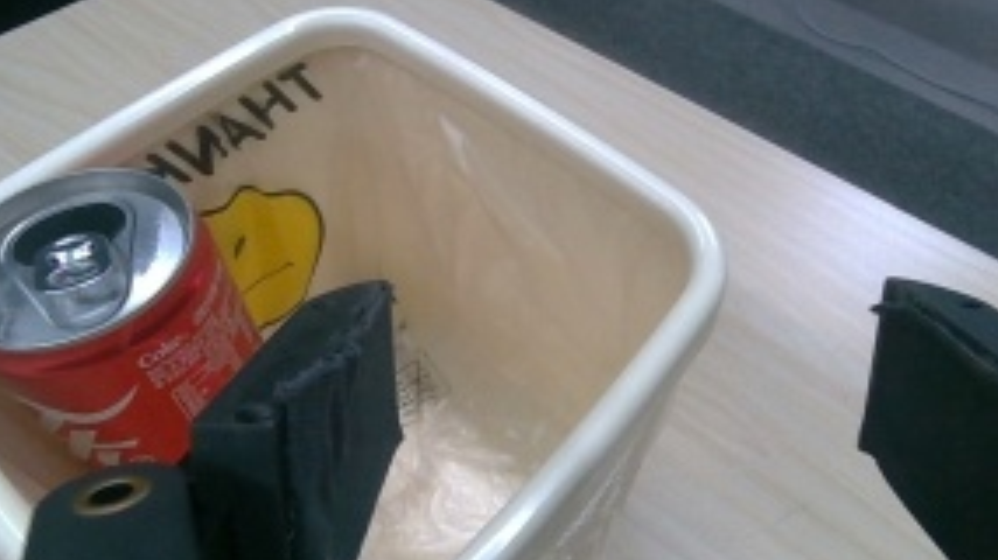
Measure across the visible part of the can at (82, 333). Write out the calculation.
Real span ≈ 5.5 cm
Endpoints: (21, 400), (194, 212)
Span in the image = √((194 − 21)² + (400 − 212)²) = 255 px
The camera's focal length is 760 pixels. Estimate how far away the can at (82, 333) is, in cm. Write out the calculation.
Depth = focal length × real span ÷ span in the image = 760 × 5.5 ÷ 255 = 16.4 cm
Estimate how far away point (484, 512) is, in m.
0.289
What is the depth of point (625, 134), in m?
0.432
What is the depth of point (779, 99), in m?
1.468
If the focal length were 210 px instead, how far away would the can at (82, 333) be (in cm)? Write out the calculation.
Depth = focal length × real span ÷ span in the image = 210 × 5.5 ÷ 255 = 4.5 cm
